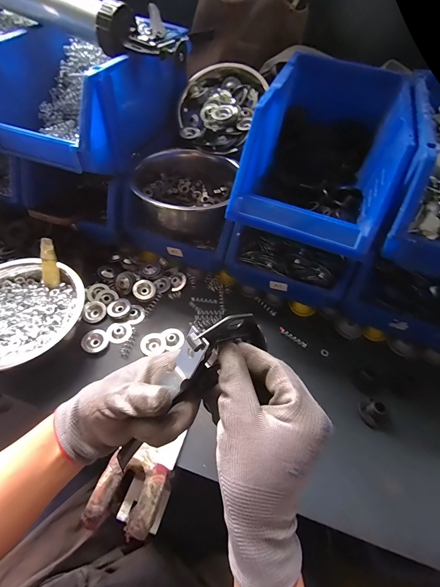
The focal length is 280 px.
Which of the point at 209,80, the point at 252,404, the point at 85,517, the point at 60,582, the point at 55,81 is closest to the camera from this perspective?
the point at 252,404

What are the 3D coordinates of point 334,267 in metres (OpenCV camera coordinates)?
(0.177, -0.040, 0.438)

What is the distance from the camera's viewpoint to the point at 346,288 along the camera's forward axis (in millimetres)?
449

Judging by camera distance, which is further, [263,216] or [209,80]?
[209,80]

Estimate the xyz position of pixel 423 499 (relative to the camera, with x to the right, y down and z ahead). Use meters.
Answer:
(0.249, 0.251, 0.348)

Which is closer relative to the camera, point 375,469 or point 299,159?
point 375,469

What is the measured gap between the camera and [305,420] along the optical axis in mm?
177

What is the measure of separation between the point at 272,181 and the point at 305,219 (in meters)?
0.151

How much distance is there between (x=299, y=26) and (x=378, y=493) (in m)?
0.824

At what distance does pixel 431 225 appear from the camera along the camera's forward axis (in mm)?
376

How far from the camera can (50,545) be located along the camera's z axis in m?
0.393

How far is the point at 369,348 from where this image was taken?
18.39 inches

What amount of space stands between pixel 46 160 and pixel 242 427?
18.90 inches

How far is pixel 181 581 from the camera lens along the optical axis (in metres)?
0.401

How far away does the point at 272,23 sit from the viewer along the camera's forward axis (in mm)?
565

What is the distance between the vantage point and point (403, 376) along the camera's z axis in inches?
17.53

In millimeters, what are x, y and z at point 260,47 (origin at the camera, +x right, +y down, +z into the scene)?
(83, -510, 589)

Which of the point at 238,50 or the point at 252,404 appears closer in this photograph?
the point at 252,404

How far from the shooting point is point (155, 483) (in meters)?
0.328

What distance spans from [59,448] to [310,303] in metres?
0.406

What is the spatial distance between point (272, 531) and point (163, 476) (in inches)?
7.95

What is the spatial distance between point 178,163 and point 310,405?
518 mm

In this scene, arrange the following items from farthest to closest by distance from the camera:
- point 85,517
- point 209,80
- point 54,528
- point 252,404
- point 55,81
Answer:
point 209,80 > point 55,81 > point 54,528 > point 85,517 > point 252,404
